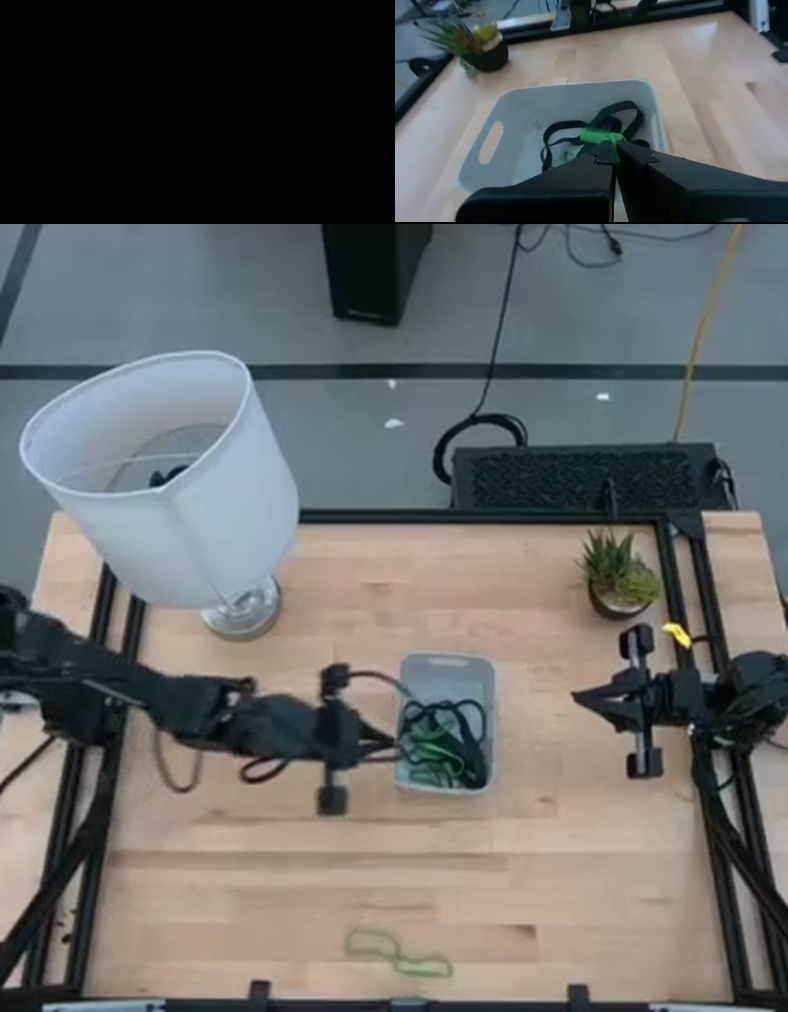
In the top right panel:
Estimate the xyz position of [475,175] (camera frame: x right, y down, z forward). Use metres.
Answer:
(-0.121, 0.063, 0.202)

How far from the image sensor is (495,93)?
0.397 meters

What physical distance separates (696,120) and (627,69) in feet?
0.522

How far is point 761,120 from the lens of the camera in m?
0.263

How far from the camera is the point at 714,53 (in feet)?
1.219

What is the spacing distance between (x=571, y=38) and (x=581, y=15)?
0.061 m

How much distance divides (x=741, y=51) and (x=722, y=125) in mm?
188

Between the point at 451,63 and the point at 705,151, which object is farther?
the point at 451,63

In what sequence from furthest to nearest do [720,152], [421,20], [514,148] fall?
[421,20]
[514,148]
[720,152]

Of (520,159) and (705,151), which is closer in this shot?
(705,151)

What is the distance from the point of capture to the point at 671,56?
38.4cm

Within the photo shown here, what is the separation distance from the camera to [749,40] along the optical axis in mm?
380

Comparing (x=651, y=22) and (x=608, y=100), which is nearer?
(x=608, y=100)

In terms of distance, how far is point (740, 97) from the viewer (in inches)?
11.59

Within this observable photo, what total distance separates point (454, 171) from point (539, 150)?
0.131 meters

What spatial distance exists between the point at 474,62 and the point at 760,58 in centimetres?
54.8

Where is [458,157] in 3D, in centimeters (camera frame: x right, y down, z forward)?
(-20.8, 6.9, 30.5)

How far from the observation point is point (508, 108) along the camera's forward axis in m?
0.261

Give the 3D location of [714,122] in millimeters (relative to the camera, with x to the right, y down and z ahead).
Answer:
(168, 13, 273)

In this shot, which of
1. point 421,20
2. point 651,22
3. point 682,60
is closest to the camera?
point 682,60

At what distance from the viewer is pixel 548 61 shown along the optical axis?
1.449 ft

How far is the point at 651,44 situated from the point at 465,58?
1.286ft

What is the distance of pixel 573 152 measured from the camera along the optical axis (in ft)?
0.877
